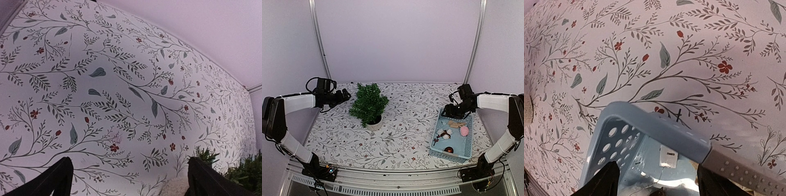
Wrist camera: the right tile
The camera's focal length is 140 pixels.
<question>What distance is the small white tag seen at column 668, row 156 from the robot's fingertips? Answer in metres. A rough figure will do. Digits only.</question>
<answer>0.06</answer>
